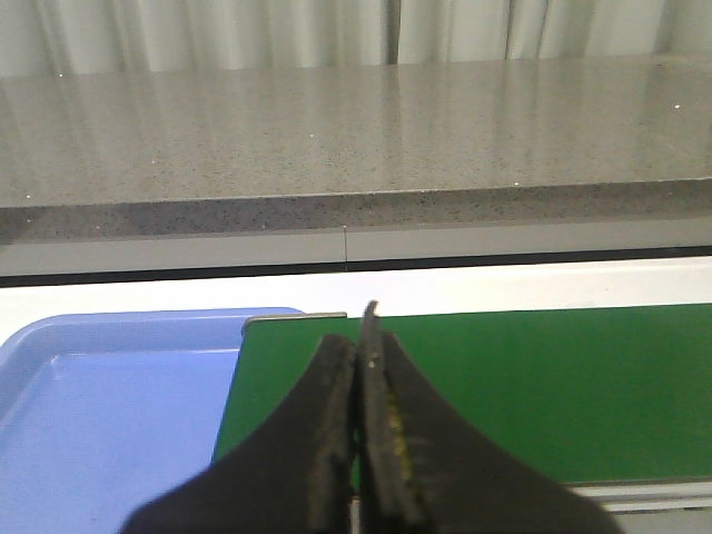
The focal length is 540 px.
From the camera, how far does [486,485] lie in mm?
64

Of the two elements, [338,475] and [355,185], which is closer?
[338,475]

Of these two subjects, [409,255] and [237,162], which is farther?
[237,162]

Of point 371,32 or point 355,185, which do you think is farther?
point 371,32

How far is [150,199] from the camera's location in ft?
1.83

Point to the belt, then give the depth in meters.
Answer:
[534, 377], 0.356 meters

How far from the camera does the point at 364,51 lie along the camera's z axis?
106.3 cm

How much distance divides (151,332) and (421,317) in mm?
243

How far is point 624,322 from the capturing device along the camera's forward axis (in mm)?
401

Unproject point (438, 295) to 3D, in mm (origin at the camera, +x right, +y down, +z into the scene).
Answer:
(83, 54, 551)

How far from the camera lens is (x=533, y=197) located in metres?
0.55

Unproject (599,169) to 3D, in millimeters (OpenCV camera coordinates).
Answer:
(255, -77, 579)

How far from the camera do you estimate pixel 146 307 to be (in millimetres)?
556

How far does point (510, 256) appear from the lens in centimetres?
59.5

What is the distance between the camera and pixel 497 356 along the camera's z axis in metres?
0.38

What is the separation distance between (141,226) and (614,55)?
3.166 feet

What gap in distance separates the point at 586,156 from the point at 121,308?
0.52 m

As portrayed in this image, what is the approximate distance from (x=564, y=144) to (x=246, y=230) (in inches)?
15.24
